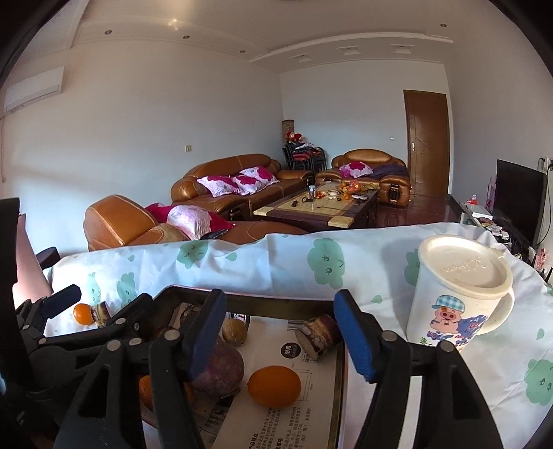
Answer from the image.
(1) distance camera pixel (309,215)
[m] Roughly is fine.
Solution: 1.5 metres.
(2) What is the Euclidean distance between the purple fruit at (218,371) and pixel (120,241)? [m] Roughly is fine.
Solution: 1.1 metres.
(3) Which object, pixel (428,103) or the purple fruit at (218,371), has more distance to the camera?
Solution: Pixel (428,103).
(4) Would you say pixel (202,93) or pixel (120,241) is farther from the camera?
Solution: Pixel (202,93).
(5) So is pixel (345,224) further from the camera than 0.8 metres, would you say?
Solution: Yes.
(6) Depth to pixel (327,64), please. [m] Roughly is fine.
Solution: 3.2 metres.
